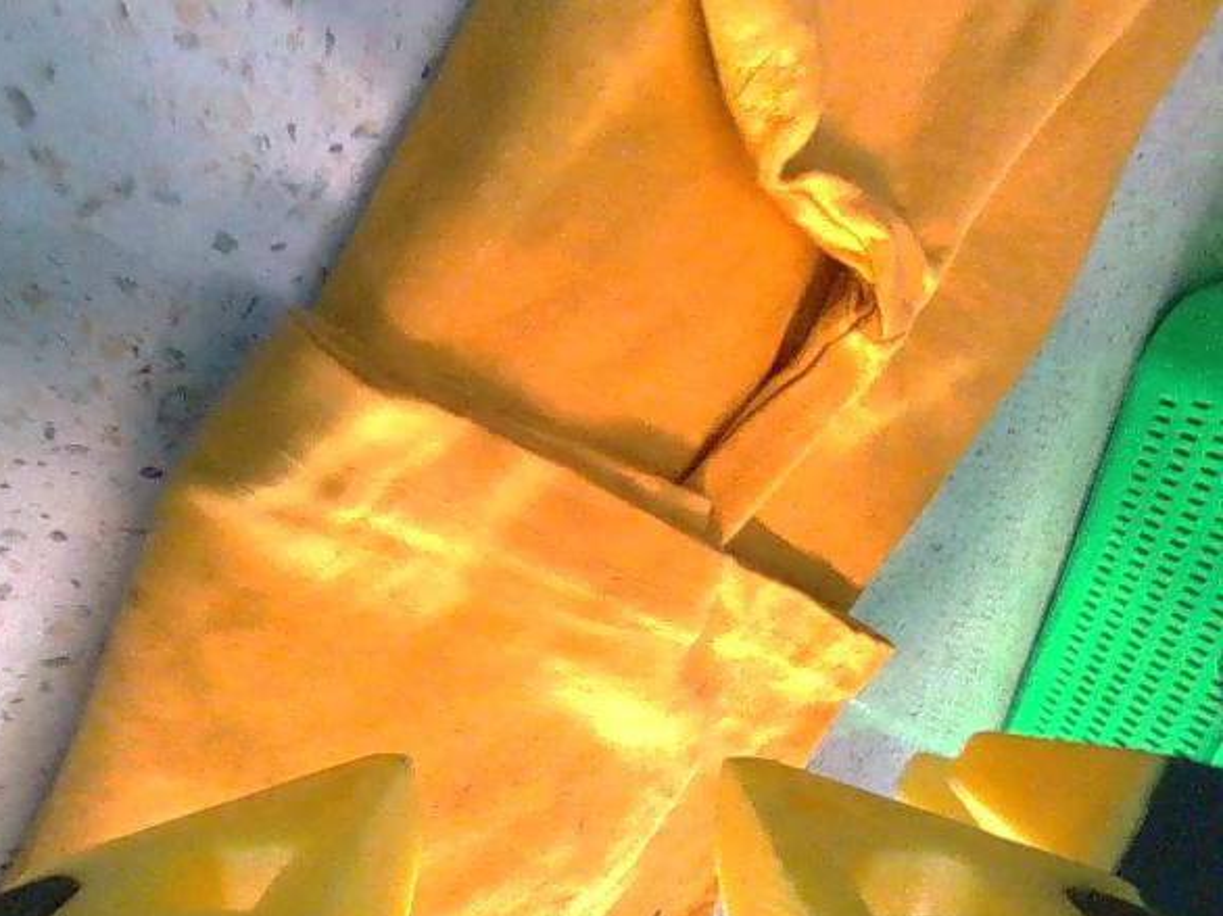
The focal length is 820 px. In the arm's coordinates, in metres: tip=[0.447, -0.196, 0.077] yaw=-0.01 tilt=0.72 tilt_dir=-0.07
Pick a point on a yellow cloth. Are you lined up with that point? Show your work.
Yellow cloth: at (654, 240)
Spot straight below the gripper: (361, 605)
Offset right in the picture ≈ 0.068 m
Offset up in the picture ≈ 0.045 m
Picture right, in the arm's axes = (cos(yaw), sin(yaw)) = (cos(-0.01), sin(-0.01)) = (1.000, -0.010)
Picture up, in the arm's axes = (-sin(yaw), cos(yaw)) = (0.010, 1.000)
Move = offset right × picture right + offset up × picture up = 0.068 × (1.000, -0.010) + 0.045 × (0.010, 1.000) = (0.068, 0.044) m
Goal = tip + move = (0.447, -0.196) + (0.068, 0.044) = (0.515, -0.152) m
Distance to move = √(0.068² + 0.044²) = 0.081 m
Lined up (within 0.02 m)? 0.081 ≥ 0.02, so no
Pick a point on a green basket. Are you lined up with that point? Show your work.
Green basket: at (1123, 666)
Spot straight below the gripper: (361, 605)
Offset right in the picture ≈ 0.359 m
Offset up in the picture ≈ -0.186 m
Picture right, in the arm's axes = (cos(yaw), sin(yaw)) = (cos(-0.01), sin(-0.01)) = (1.000, -0.010)
Picture up, in the arm's axes = (-sin(yaw), cos(yaw)) = (0.010, 1.000)
Move = offset right × picture right + offset up × picture up = 0.359 × (1.000, -0.010) + (-0.186) × (0.010, 1.000) = (0.357, -0.190) m
Goal = tip + move = (0.447, -0.196) + (0.357, -0.190) = (0.804, -0.386) m
Distance to move = √(0.357² + (-0.190)²) = 0.404 m
Lined up (within 0.02 m)? 0.404 ≥ 0.02, so no
